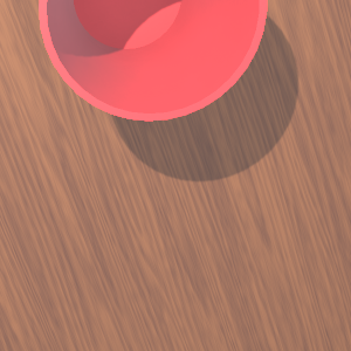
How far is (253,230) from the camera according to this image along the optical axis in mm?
417

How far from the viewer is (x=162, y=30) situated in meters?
0.371

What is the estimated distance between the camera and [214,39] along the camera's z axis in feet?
1.043

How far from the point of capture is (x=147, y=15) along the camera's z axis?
368mm

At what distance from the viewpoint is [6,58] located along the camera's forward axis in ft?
1.201
